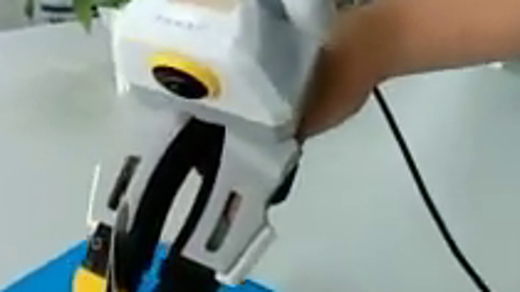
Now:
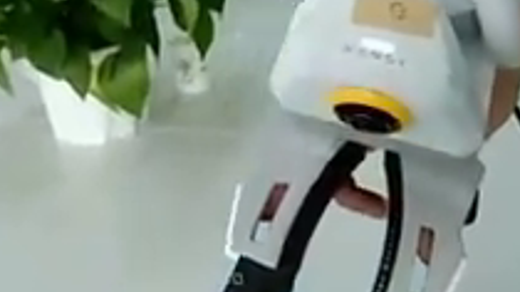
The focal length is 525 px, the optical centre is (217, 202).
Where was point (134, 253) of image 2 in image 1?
hidden
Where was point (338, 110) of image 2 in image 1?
moved
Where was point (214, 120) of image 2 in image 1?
hidden
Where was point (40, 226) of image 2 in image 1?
[82, 144]
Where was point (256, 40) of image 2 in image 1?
hidden
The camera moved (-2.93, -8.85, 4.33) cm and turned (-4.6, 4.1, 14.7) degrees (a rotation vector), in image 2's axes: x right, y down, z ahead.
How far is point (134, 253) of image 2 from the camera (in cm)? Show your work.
Match in image 1: hidden, so can't triangulate
Depth by eye: about 46.4 cm
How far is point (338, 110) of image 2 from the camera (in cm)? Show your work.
Match in image 1: it moved, so can't triangulate
Depth by eye: about 15.8 cm
